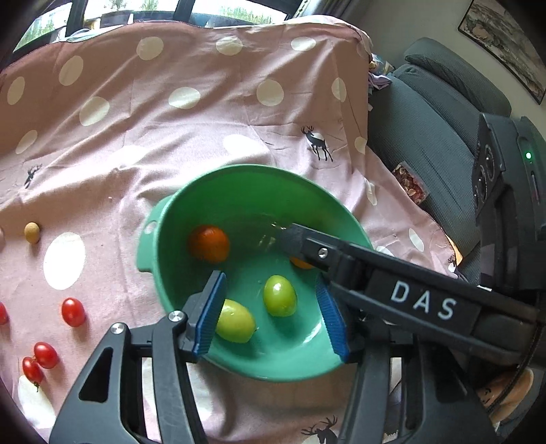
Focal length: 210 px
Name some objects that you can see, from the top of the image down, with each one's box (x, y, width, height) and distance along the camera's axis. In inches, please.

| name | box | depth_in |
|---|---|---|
| green plastic basin | [137, 165, 234, 216] | 9.5 |
| red cherry tomato | [188, 225, 42, 39] | 7.3 |

